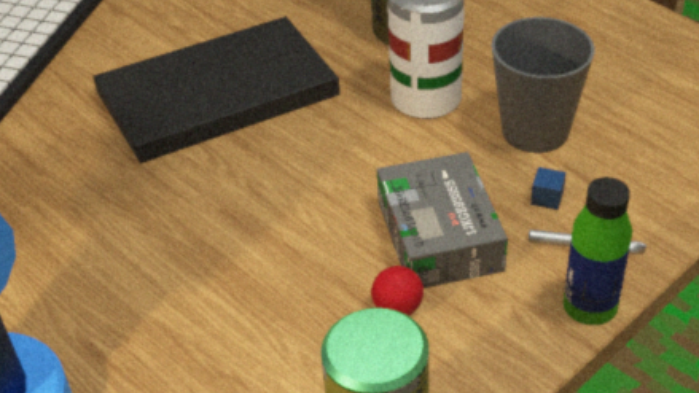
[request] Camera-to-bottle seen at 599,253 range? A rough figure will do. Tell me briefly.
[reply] Around 774mm.
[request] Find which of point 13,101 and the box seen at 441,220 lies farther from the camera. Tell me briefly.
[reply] point 13,101
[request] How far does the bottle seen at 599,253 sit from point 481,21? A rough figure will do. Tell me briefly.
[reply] That's roughly 416mm.
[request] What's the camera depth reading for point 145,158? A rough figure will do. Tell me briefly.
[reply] 986mm or so.
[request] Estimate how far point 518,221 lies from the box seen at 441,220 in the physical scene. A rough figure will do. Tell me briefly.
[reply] My estimate is 84mm.
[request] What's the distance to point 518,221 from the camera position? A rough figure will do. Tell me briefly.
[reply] Roughly 913mm from the viewpoint.
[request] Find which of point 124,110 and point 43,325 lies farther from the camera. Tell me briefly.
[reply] It would be point 124,110.
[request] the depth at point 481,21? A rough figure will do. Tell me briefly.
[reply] It's 1124mm away.
